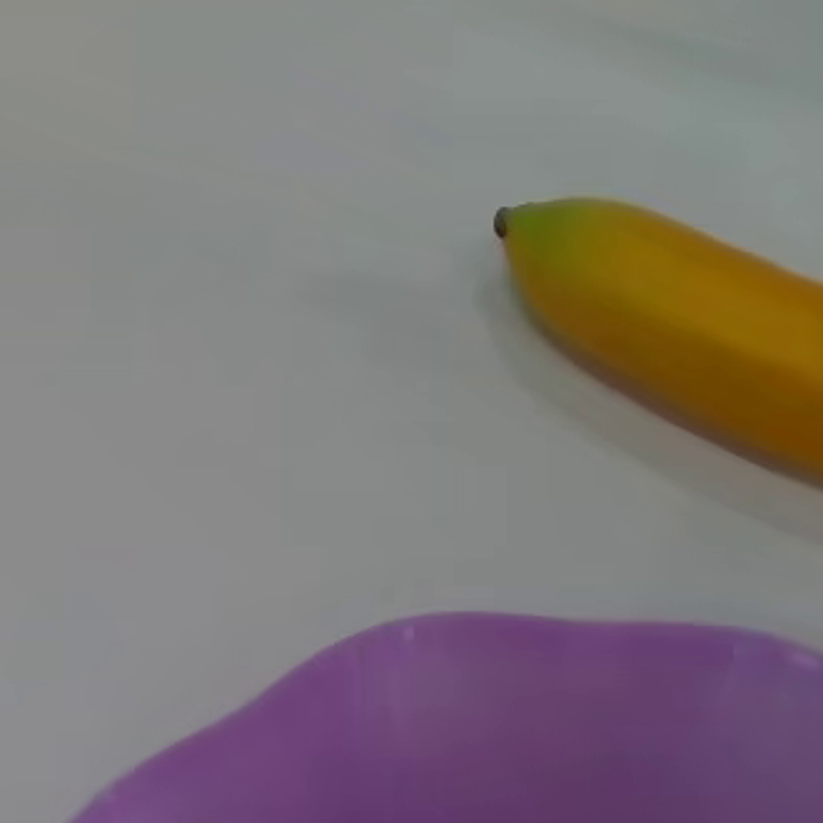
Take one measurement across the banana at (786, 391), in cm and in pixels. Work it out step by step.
Real size ≈ 4.2 cm
Edges: (767, 461), (817, 283)
Apparent size = √((817 − 767)² + (461 − 283)²) = 185 px
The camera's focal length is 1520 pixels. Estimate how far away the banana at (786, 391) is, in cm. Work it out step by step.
Distance = focal length × real size / apparent size = 1520 × 4.2 / 185 = 34.5 cm
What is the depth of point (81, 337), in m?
0.43
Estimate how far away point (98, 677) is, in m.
0.36
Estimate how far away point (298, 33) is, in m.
0.49
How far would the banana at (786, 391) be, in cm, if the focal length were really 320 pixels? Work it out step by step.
Distance = focal length × real size / apparent size = 320 × 4.2 / 185 = 7.3 cm
